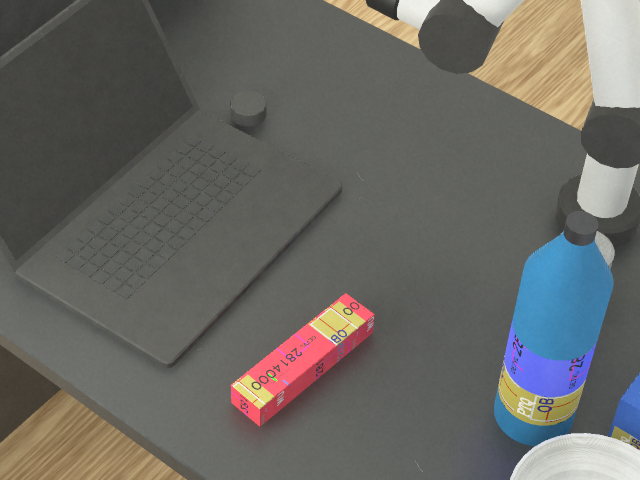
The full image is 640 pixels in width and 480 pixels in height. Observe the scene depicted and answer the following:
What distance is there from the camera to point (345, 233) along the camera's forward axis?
1643 millimetres

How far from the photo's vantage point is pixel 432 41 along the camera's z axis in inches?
57.45

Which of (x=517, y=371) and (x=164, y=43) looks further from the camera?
(x=164, y=43)

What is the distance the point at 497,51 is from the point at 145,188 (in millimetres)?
1438

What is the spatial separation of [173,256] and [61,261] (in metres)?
0.133

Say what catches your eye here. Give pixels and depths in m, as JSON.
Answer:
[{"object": "box", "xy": [302, 359], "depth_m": 1.468}]

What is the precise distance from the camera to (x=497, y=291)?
158.7 cm

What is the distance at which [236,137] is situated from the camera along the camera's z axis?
1.735m

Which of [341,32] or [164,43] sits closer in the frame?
[164,43]

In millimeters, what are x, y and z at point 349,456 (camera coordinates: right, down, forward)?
(32, 233, 1427)

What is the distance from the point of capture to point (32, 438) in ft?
7.288

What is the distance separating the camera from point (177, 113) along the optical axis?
1.741m

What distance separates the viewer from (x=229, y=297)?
1.554 meters

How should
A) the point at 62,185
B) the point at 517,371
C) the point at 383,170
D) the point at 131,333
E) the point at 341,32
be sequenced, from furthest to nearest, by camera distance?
the point at 341,32 > the point at 383,170 > the point at 62,185 > the point at 131,333 > the point at 517,371

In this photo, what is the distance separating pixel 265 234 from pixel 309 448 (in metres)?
0.305

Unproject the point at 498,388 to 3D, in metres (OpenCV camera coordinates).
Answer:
(0.194, 0.161, 1.442)

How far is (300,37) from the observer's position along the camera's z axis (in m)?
1.893

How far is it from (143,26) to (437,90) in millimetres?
415
